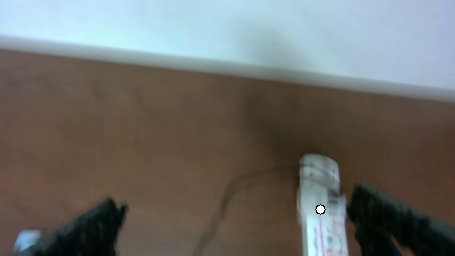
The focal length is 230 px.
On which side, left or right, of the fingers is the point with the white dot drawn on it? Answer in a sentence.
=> Pretty sure it's right.
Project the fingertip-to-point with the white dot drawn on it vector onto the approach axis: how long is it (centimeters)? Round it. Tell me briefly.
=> 19 cm ahead.
